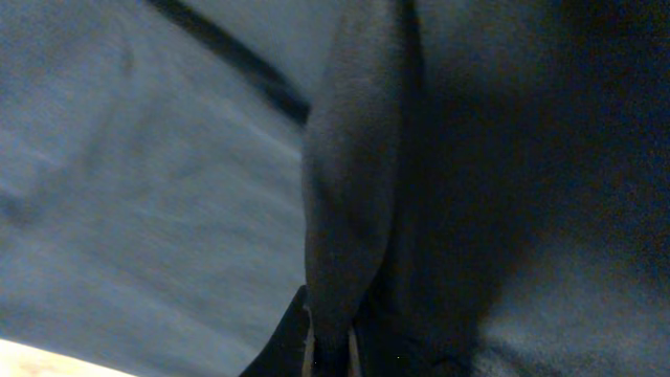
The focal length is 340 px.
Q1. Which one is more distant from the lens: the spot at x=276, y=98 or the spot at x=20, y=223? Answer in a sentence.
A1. Comparing how far the spot at x=276, y=98 and the spot at x=20, y=223 are from the camera, the farther is the spot at x=20, y=223.

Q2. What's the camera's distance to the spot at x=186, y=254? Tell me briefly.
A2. The spot at x=186, y=254 sits 5.8 inches from the camera.

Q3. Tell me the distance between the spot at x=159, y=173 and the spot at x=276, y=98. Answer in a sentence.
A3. The actual distance between the spot at x=159, y=173 and the spot at x=276, y=98 is close to 2.4 inches.

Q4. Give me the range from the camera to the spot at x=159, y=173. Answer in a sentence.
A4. The estimated depth of the spot at x=159, y=173 from the camera is 5.6 inches.

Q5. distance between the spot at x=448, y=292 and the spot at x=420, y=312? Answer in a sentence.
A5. The direct distance between the spot at x=448, y=292 and the spot at x=420, y=312 works out to 0.5 inches.

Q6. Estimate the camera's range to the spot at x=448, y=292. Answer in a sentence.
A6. The picture puts the spot at x=448, y=292 at a depth of 5.0 inches.

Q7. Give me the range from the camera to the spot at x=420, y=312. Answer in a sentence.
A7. In camera coordinates, the spot at x=420, y=312 has a depth of 5.1 inches.

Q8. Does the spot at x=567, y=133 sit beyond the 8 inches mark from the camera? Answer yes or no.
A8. No

